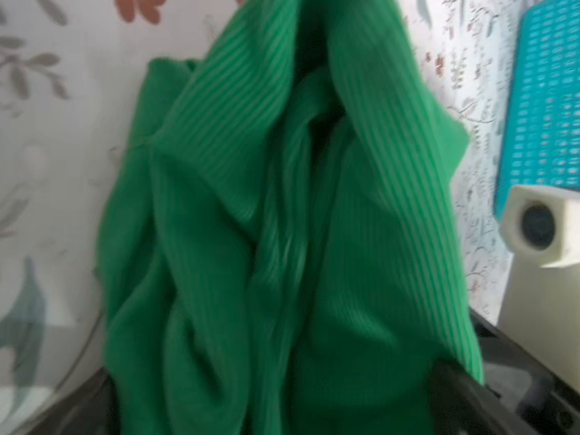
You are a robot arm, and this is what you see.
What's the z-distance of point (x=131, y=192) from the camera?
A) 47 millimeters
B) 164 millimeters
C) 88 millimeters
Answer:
C
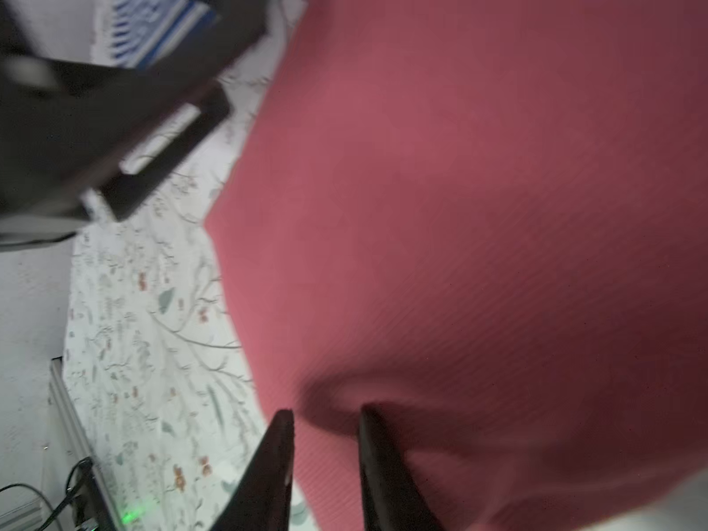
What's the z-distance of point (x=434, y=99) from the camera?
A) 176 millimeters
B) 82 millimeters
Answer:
B
